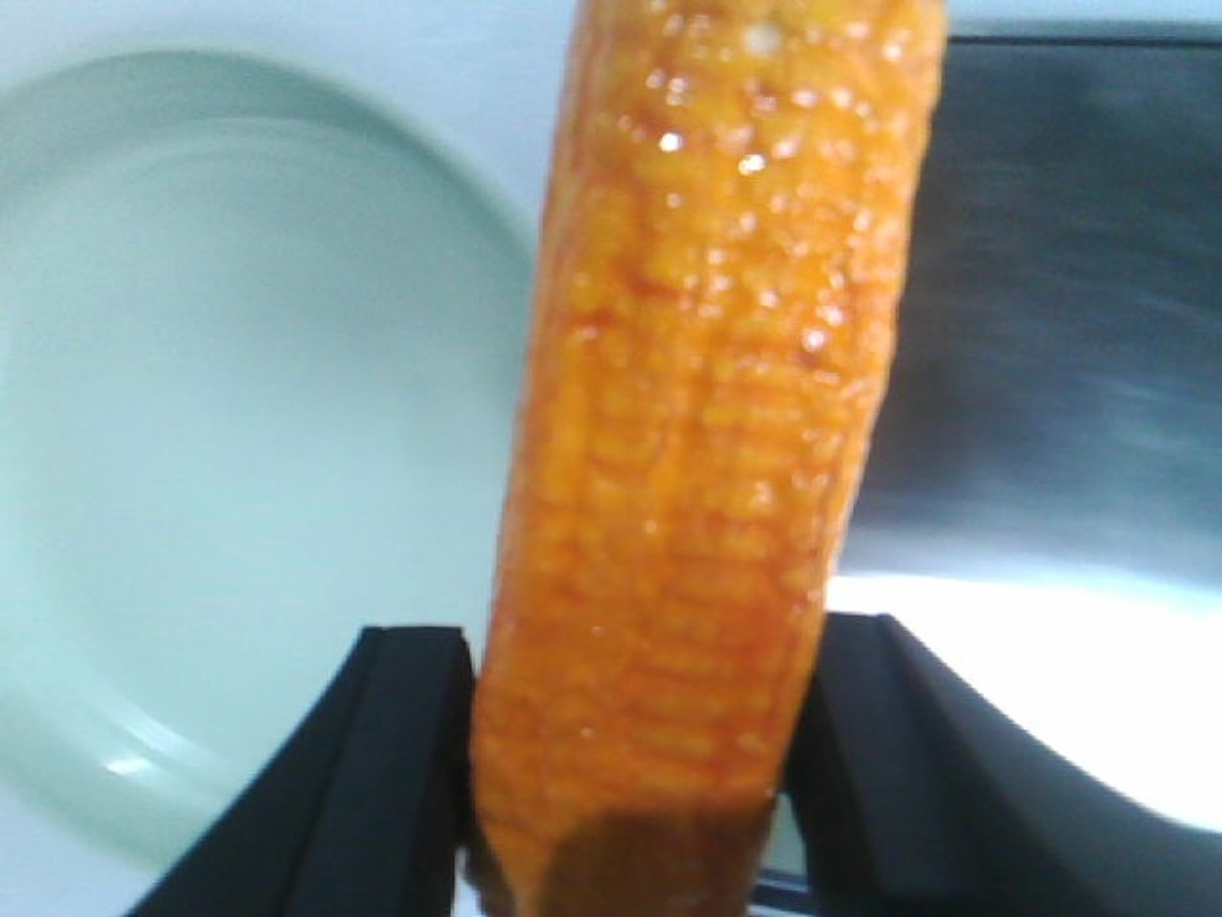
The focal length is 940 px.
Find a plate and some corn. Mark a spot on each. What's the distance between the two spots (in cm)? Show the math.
Plate: at (264, 295), depth ≈ 23.0 cm
Corn: at (739, 142), depth ≈ 8.7 cm
Gap in the image plane ≈ 9.6 cm
Depth gap = 23.0 − 8.7 = 14.3 cm
Total distance = √(gap in the image plane² + depth gap²) = √(9.6² + 14.3²) = 17.2 cm
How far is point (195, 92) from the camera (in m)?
0.212
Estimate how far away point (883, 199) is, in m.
0.092
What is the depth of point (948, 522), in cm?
18.0
